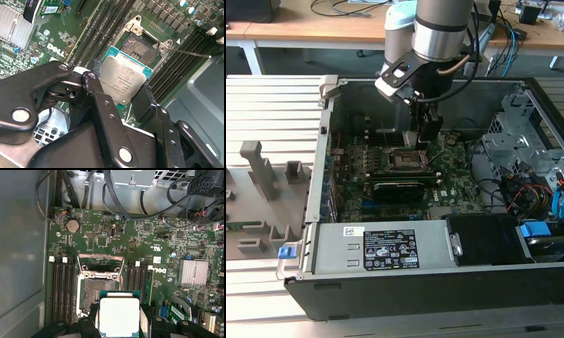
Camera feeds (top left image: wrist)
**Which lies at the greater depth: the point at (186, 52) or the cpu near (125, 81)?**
The point at (186, 52)

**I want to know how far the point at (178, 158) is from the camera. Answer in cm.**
7.5 cm

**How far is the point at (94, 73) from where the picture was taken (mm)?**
117 mm

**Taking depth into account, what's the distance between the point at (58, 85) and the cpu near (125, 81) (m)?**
0.067 m

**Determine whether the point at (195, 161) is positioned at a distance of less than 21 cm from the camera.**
Yes

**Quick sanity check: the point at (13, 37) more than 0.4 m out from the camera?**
No

